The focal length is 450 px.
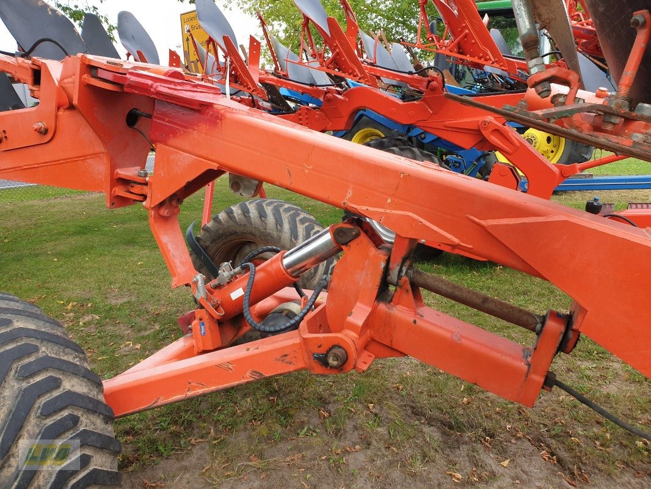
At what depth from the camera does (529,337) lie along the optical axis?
140 inches

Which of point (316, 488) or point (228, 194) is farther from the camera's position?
point (228, 194)

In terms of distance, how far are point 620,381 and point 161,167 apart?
312 centimetres

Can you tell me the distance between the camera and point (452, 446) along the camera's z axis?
2.42 metres

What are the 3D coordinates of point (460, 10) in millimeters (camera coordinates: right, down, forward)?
(1832, -3173, 6152)

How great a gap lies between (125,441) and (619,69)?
9.21 feet

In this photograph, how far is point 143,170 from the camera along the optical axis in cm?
232

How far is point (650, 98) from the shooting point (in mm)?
1597

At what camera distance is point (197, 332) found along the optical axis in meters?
2.35

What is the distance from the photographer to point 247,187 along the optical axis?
224 cm

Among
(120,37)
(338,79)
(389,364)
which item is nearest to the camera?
(389,364)

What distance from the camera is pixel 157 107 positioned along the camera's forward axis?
208cm

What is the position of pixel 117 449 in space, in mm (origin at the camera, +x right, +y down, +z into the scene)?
(-809, 797, 1767)

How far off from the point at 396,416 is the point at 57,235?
610 cm

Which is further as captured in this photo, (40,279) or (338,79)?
(338,79)

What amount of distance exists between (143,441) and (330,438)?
1008 millimetres

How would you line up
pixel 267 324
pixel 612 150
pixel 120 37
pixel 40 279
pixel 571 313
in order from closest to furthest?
pixel 612 150 → pixel 571 313 → pixel 267 324 → pixel 40 279 → pixel 120 37

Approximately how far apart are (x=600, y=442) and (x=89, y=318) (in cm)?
390

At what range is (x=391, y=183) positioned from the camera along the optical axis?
5.52 feet

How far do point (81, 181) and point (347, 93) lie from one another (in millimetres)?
5003

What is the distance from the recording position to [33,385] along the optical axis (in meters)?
1.63

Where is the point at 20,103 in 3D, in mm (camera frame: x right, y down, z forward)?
(-1821, -840, 2711)
